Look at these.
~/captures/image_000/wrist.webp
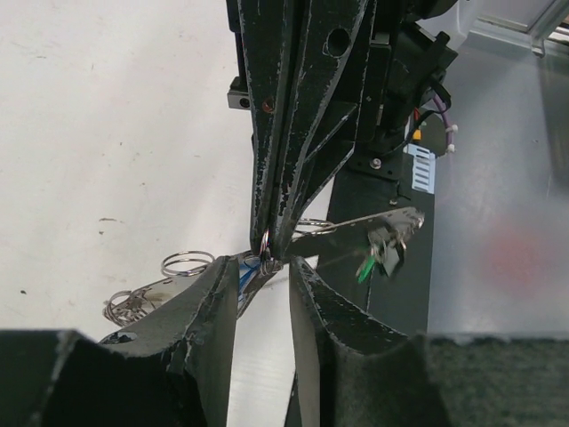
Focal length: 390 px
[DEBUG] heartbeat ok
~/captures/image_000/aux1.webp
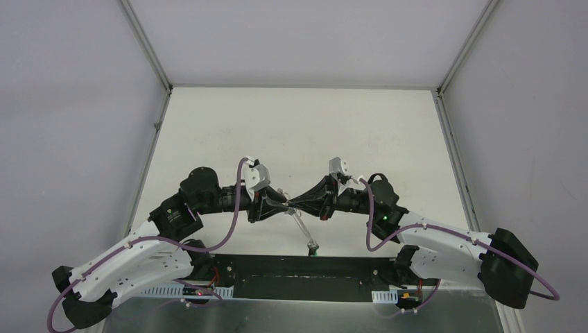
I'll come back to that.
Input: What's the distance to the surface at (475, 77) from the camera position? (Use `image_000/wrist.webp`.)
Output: ~0.613 meters
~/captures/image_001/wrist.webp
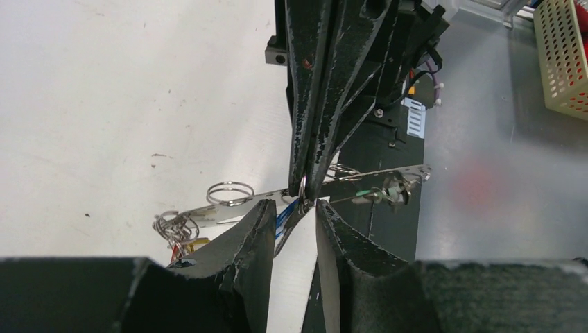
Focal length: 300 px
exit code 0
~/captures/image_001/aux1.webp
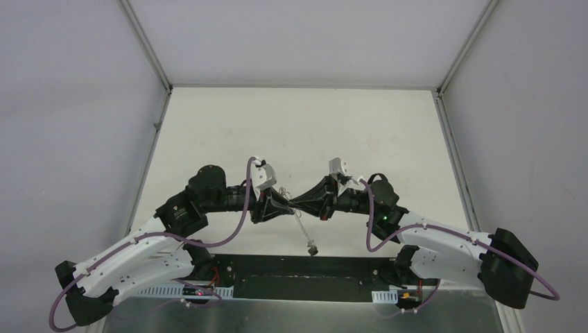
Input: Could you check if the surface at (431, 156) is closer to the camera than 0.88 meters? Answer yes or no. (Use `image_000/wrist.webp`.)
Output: yes
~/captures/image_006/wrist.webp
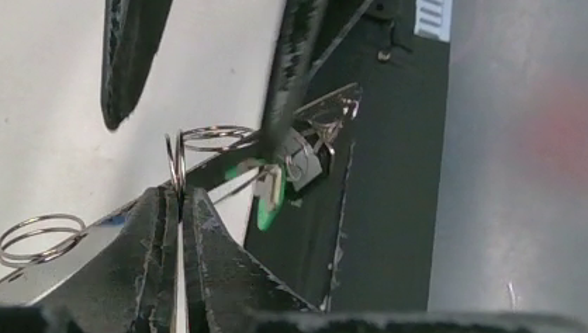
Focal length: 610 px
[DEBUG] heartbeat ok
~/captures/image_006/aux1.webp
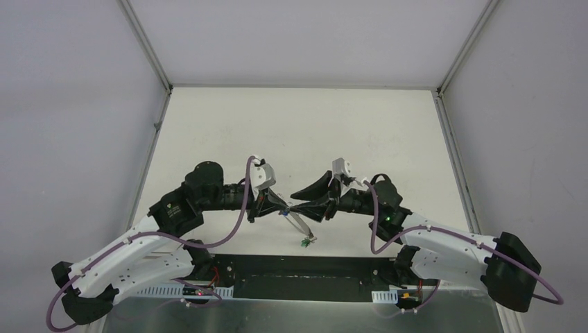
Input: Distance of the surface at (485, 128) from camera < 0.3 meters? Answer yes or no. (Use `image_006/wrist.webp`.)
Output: no
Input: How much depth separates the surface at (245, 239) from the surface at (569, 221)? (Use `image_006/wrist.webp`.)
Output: ~0.076 meters
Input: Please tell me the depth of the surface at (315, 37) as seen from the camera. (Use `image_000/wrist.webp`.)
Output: ~0.136 meters
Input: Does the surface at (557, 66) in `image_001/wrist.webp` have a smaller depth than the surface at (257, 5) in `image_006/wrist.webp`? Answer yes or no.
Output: no
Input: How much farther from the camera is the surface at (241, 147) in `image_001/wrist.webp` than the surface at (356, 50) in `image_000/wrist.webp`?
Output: 0.253 meters
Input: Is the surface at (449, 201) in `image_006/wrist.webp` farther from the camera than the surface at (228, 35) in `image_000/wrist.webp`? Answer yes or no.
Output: no
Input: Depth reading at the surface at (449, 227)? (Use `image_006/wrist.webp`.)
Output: ~0.452 meters
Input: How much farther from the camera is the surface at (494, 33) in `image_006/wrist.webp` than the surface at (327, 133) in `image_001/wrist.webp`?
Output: 0.392 meters
